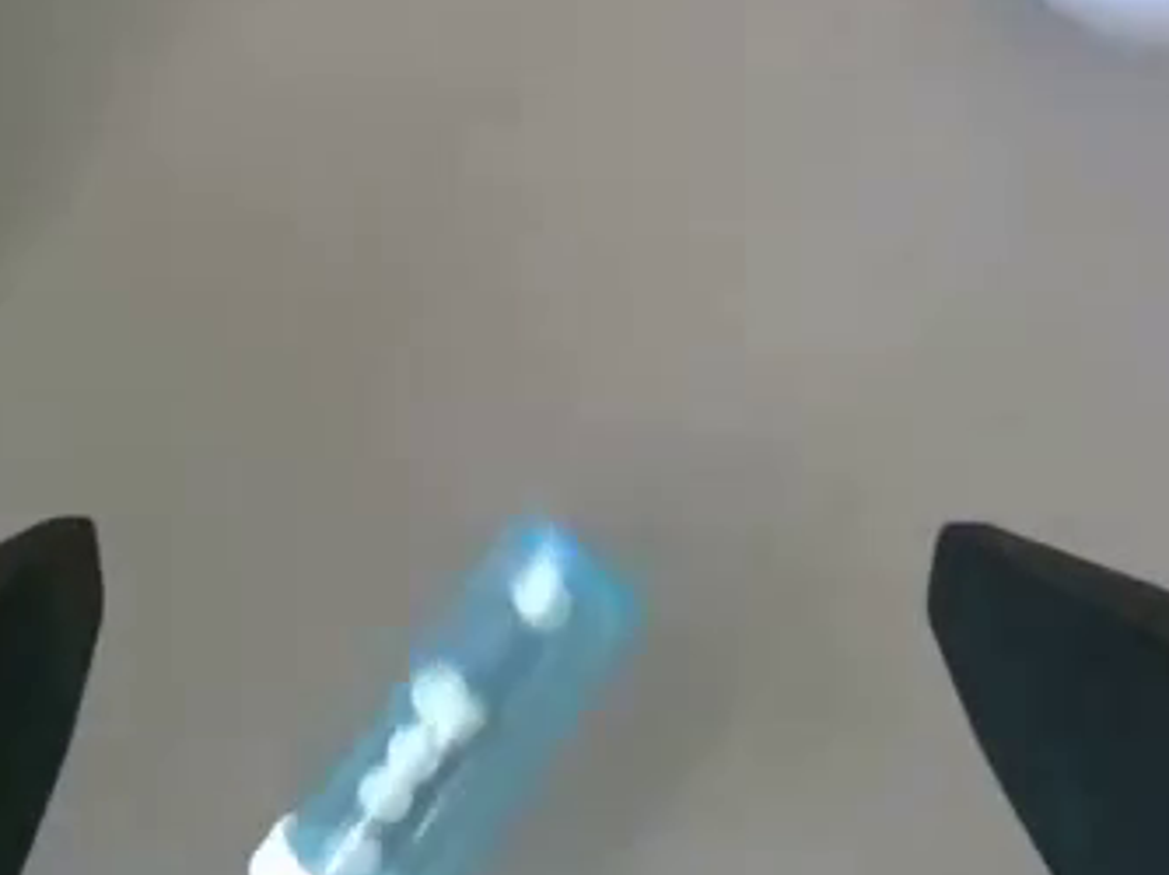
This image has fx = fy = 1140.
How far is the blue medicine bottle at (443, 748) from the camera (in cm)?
15.9
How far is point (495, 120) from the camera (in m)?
0.168
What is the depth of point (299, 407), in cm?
16.9
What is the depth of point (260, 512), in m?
0.169
